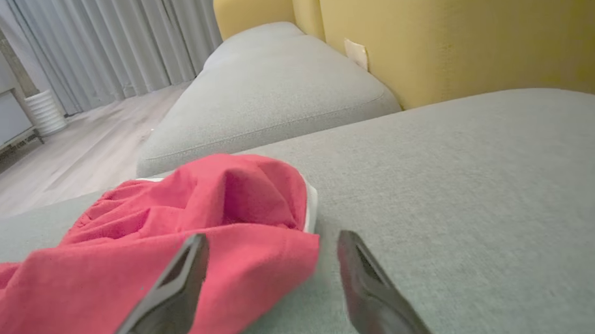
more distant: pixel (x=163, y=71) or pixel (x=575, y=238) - Pixel (x=163, y=71)
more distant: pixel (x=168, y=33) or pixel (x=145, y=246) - Pixel (x=168, y=33)
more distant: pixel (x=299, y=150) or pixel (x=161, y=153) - Pixel (x=161, y=153)
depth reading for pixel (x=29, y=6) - 314 cm
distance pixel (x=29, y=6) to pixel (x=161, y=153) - 379 cm
